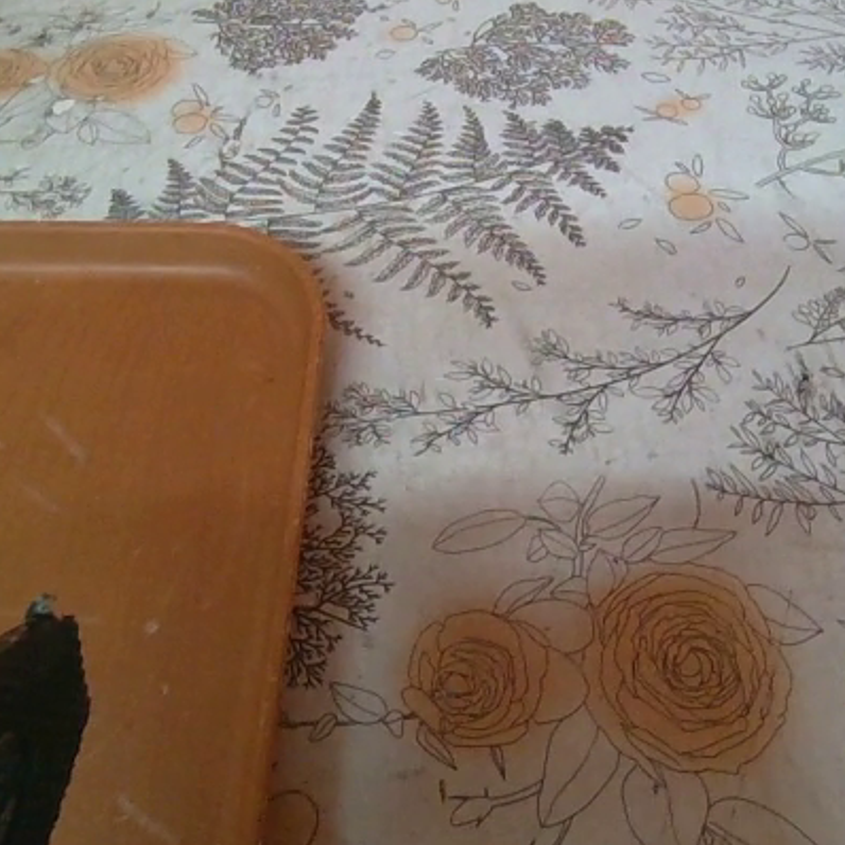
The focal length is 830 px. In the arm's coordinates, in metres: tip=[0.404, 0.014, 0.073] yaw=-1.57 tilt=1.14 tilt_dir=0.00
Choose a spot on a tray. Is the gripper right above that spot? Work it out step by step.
Tray: at (20, 412)
Where the gripper would land: (469, 783)
Error right in the image ≈ -0.102 m
Error up in the image ≈ 0.076 m
Image right, in the arm's axes = (cos(yaw), sin(yaw)) = (cos(-1.57), sin(-1.57)) = (0.001, -1.000)
Image up, in the arm's axes = (-sin(yaw), cos(yaw)) = (1.000, 0.001)
Move = error right × image right + error up × image up = -0.102 × (0.001, -1.000) + 0.076 × (1.000, 0.001) = (0.076, 0.102) m
Goal = tip + move = (0.404, 0.014) + (0.076, 0.102) = (0.480, 0.116) m
Distance to move = √(0.076² + 0.102²) = 0.127 m
Lined up (within 0.02 m)? 0.127 ≥ 0.02, so no
